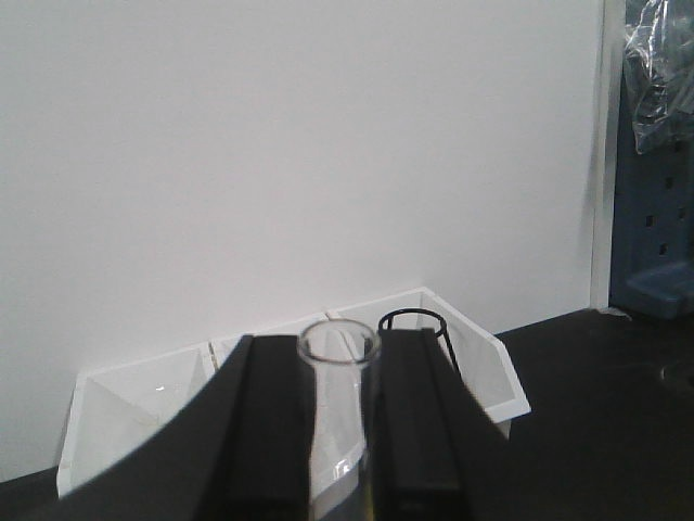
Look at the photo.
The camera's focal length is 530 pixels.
[request] Compare the depth of pixel (509, 385) and pixel (461, 427); which is closer to the camera?
[reply] pixel (461, 427)
[request] quick q: pixel (125, 494) under 8.5 centimeters from the cam?
[reply] yes
[request] Need depth of pixel (570, 327) from the camera. Answer in centimetres. No need to be exact. Leave out the unit.
[reply] 85
